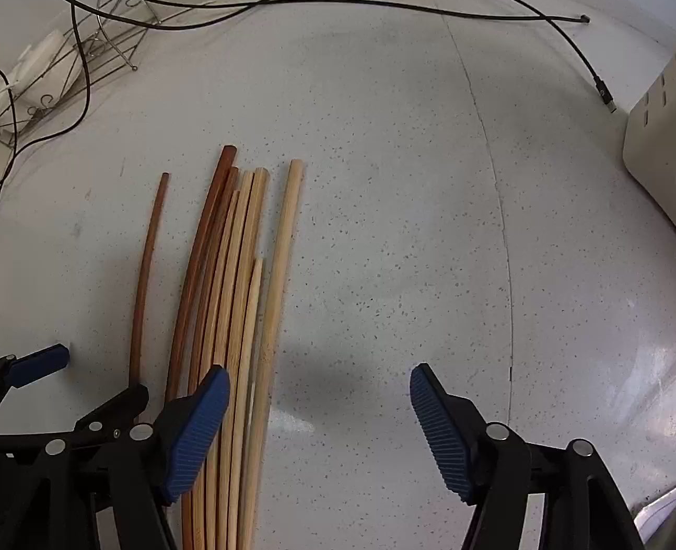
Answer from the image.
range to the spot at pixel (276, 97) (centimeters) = 19
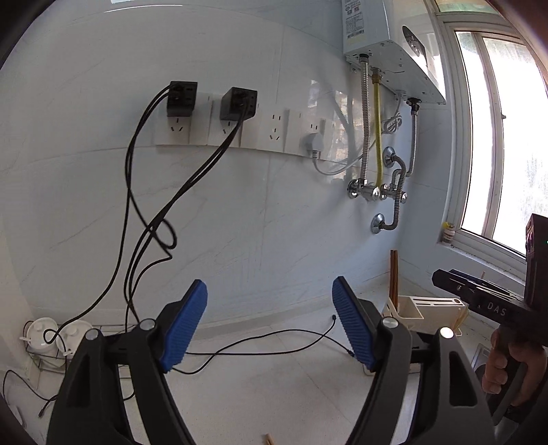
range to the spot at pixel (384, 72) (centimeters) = 36
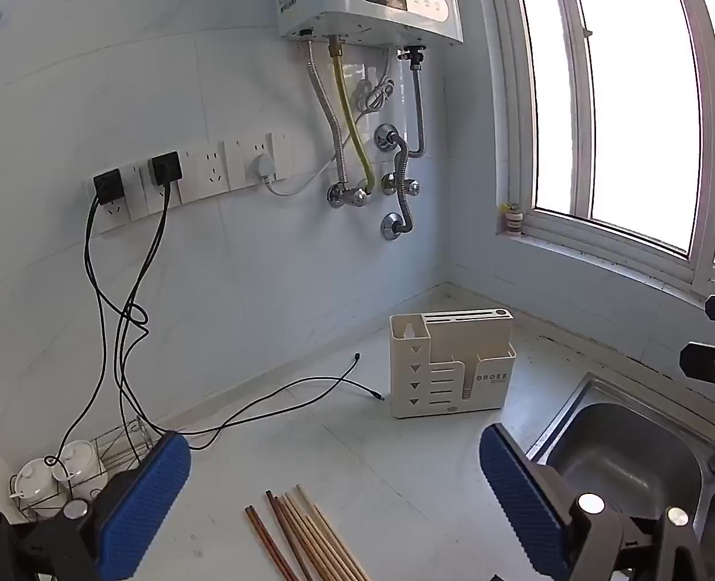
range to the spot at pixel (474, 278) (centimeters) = 95
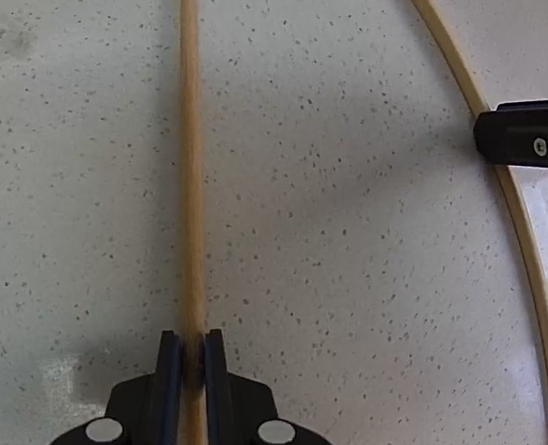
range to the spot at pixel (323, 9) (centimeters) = 15
